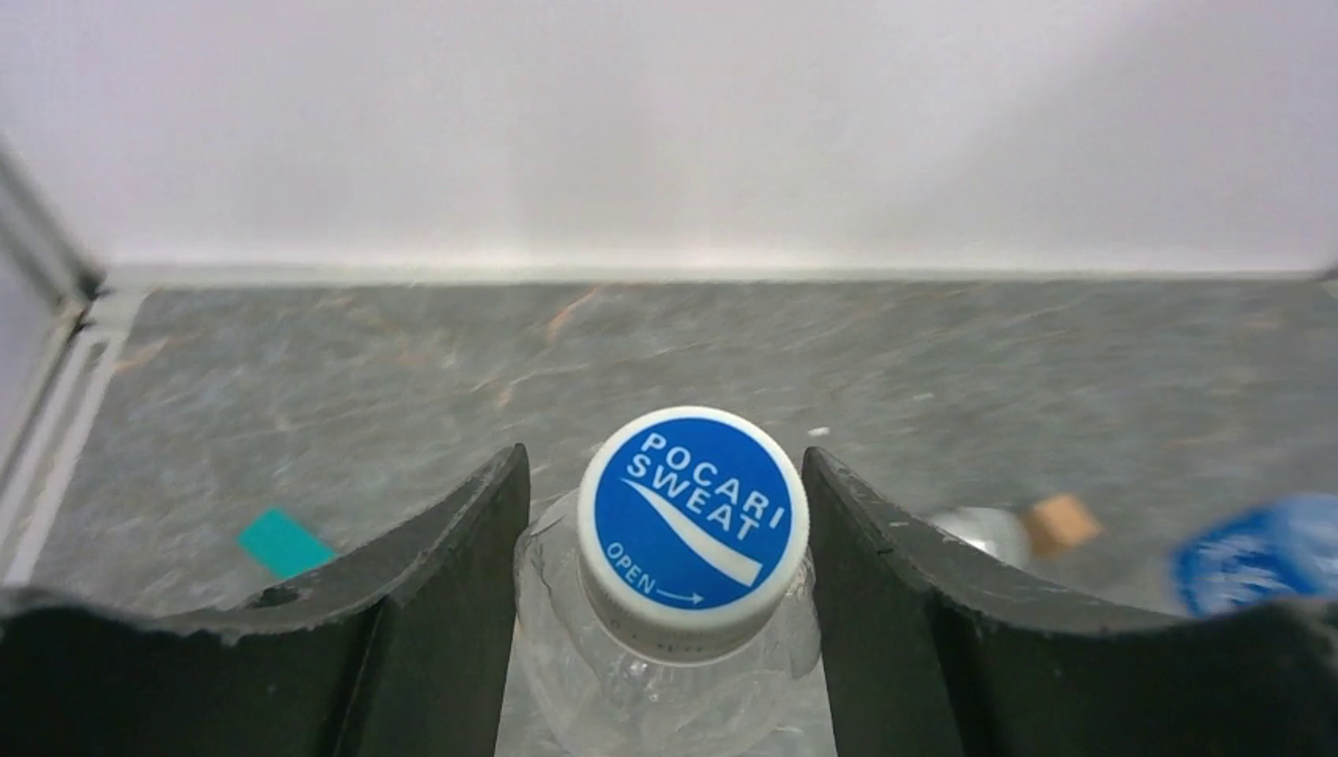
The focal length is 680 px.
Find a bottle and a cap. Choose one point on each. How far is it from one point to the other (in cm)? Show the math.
Bottle: pixel (666, 615), depth ≈ 9.6 cm
Cap: pixel (690, 500), depth ≈ 10.5 cm
Difference in the image plane ≈ 1.5 cm
Depth difference = 10.5 − 9.6 = 0.9 cm
Straight-line distance = √(difference in the image plane² + depth difference²) = √(1.5² + 0.9²) = 1.7 cm
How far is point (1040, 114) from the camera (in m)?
0.517
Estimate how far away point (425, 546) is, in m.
0.092
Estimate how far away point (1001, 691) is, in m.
0.061
